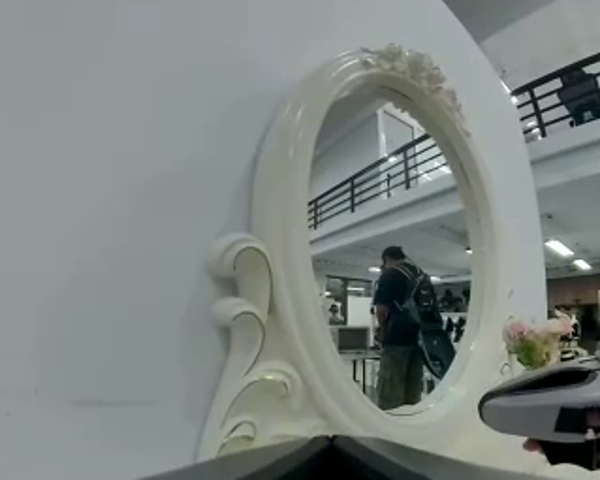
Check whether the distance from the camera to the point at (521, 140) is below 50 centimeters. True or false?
False
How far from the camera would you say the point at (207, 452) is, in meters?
0.223 meters
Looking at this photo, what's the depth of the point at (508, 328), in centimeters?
51.3 centimeters
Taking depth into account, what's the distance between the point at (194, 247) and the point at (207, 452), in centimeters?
21.1 centimeters
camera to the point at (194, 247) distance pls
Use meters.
0.303 meters
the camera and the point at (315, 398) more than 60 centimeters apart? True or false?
False
